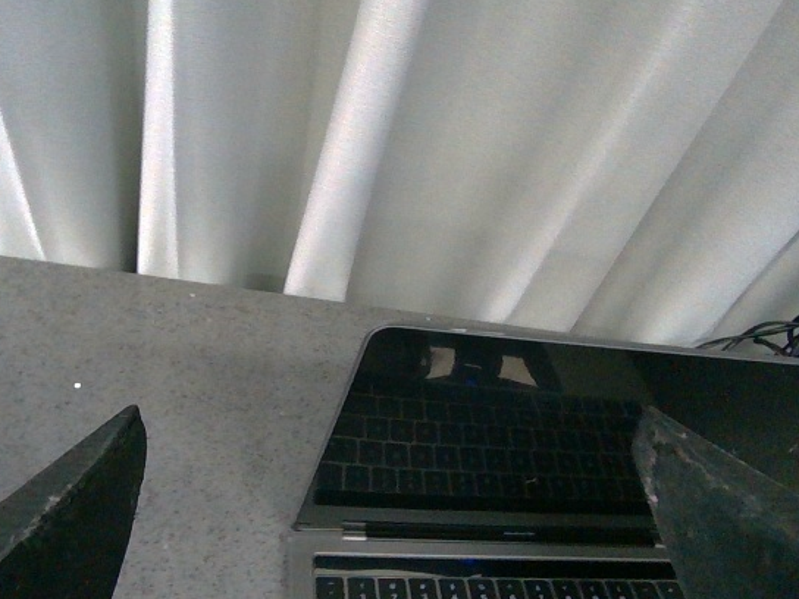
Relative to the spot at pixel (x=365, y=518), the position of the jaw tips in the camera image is higher.
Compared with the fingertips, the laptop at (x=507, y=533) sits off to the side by 10.9 centimetres right.
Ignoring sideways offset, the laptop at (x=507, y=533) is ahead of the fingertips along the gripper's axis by 18.3 centimetres.
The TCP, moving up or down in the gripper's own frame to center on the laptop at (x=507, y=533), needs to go 25.6 centimetres down.
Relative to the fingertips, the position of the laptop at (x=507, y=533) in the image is lower.
